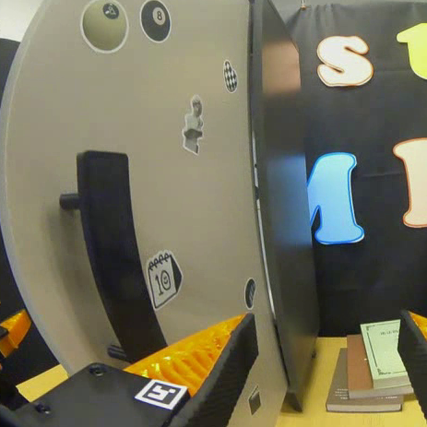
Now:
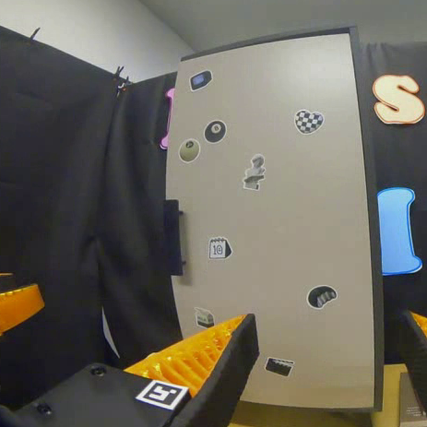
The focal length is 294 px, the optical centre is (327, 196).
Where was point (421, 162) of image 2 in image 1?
[366, 126]
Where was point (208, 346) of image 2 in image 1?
on the gripper
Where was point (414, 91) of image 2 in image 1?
[362, 52]
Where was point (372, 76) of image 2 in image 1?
[317, 37]
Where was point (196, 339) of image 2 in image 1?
on the gripper
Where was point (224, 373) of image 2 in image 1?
on the gripper
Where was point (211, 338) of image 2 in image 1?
on the gripper
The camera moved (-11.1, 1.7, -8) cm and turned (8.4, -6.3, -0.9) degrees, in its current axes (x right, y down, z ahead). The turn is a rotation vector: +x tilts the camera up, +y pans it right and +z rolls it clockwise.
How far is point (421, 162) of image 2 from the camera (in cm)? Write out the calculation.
Same point in image 1: (366, 126)
Lens distortion: too large to triangulate
Depth ≈ 94.7 cm
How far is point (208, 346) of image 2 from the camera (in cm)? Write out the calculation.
Same point in image 1: it moves with the camera, so can't triangulate
Depth ≈ 9.9 cm
